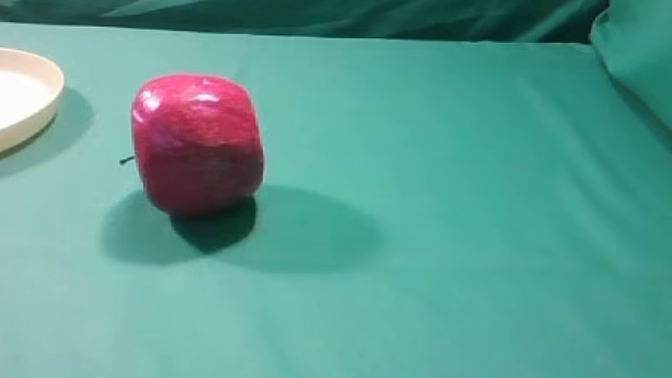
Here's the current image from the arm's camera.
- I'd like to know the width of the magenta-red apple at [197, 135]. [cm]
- 6.6 cm.
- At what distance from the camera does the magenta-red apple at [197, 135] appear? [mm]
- 378 mm.
